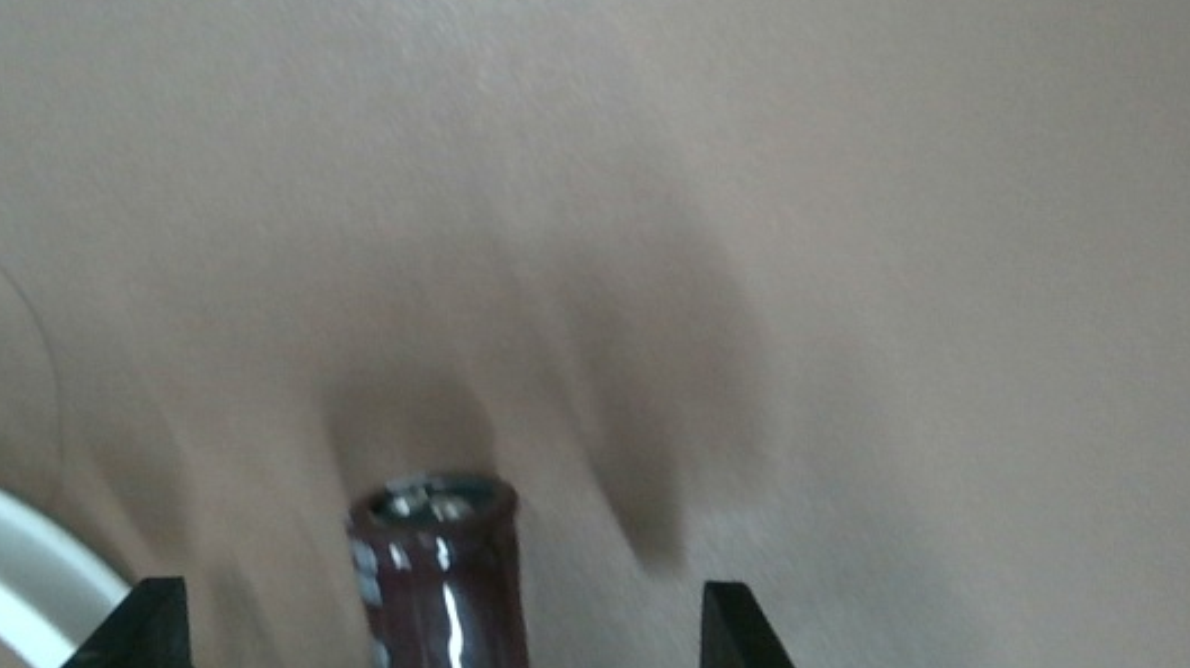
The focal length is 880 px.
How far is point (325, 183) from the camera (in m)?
0.158
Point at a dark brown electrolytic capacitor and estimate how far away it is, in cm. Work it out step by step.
Position in the image: (435, 538)
Endpoints: (377, 663), (524, 647)
Size in the image = sqrt((524 - 377)^2 + (663 - 647)^2) = 148 px
Physical size ≈ 2.5 cm
Distance from the camera = focal length * physical size / size in the image = 880 * 2.5 / 148 = 14.9 cm
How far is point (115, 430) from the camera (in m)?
0.164
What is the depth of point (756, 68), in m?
0.154
